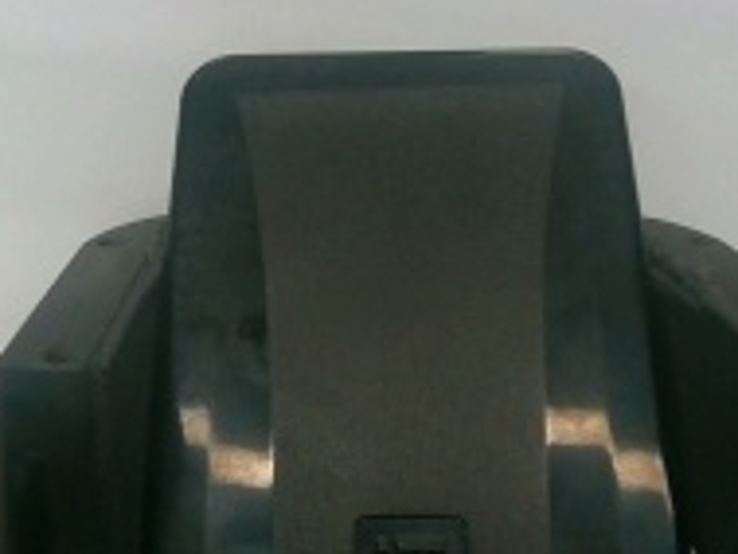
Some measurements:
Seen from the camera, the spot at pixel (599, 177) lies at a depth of 9.0 centimeters.
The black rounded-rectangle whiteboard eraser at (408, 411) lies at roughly 7.7 centimeters from the camera.
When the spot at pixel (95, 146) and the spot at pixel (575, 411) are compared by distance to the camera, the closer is the spot at pixel (575, 411).
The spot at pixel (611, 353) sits 8.2 centimeters from the camera.
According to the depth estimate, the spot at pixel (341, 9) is 14.0 centimeters from the camera.
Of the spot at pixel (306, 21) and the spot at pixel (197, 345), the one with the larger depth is the spot at pixel (306, 21).
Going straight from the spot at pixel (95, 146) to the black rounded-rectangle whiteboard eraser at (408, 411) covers 7.7 centimeters.
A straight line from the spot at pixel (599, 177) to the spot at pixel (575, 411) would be 2.6 centimeters long.
